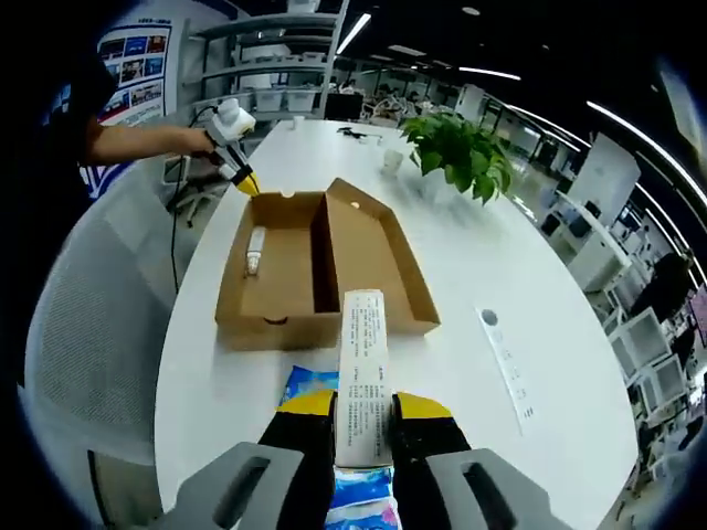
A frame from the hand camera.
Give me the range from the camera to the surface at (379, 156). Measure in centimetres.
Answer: 92.4 cm or so.
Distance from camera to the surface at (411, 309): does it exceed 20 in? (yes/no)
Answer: no
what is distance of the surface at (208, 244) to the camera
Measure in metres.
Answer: Maybe 0.413 m.
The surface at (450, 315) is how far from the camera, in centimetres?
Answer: Looks like 41.0 cm.
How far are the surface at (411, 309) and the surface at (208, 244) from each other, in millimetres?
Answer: It's about 431 mm.
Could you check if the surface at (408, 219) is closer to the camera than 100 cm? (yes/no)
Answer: yes
